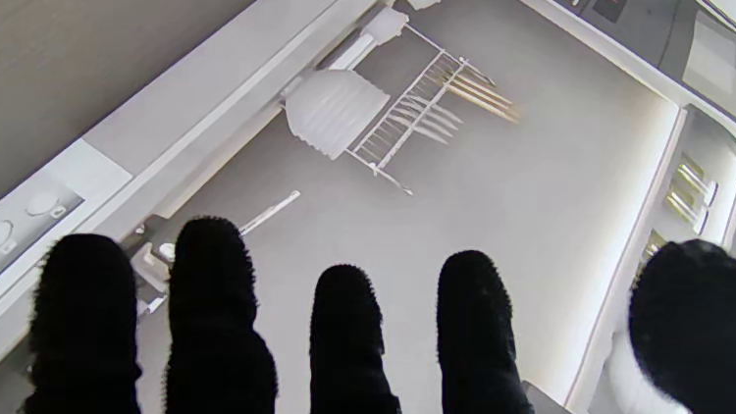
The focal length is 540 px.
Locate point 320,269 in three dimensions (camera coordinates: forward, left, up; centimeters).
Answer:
(46.2, 4.2, -5.5)

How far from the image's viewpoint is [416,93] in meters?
0.59

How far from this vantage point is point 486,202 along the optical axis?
549mm

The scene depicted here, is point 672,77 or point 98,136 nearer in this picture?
point 98,136

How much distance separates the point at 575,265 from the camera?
0.55 meters

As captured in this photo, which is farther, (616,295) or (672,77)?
(672,77)

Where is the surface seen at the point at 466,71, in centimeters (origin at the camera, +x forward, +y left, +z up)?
(62.9, -11.0, 15.2)

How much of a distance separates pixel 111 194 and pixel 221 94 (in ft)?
0.47

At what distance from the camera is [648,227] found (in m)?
0.60

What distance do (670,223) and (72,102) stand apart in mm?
610

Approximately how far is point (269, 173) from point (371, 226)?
10.6cm

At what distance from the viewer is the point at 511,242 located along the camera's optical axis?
1.754 ft

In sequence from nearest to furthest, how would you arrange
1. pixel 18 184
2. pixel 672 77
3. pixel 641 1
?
1. pixel 18 184
2. pixel 672 77
3. pixel 641 1

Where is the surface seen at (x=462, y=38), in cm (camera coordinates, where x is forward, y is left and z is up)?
(65.5, -10.9, 19.5)

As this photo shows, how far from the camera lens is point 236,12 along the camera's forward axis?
56.0 centimetres

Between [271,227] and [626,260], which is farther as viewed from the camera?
[626,260]

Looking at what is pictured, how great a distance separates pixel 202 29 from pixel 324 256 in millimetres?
250

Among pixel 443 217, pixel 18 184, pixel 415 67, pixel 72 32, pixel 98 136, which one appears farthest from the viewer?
pixel 415 67

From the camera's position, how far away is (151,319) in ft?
1.31

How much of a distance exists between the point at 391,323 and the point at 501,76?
0.34 metres

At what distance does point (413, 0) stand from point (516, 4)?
0.15m

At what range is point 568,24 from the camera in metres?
0.74

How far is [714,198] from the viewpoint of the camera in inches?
26.38
